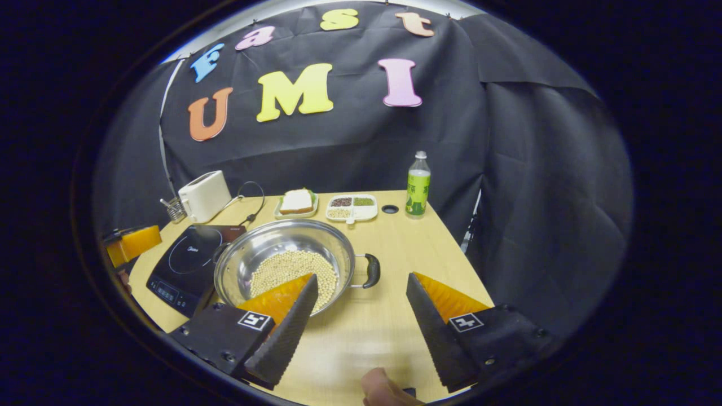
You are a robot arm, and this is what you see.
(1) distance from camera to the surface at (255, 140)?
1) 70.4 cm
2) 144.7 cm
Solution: 1
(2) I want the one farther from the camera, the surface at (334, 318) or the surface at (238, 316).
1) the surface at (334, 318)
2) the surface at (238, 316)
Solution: 1
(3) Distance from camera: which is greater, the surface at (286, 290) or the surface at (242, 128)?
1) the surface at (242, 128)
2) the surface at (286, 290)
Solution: 1
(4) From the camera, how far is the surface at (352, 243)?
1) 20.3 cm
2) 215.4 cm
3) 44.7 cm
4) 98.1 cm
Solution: 3
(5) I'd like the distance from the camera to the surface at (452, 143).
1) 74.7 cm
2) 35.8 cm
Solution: 1
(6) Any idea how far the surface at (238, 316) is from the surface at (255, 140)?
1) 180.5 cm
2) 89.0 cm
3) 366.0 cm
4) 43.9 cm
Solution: 2
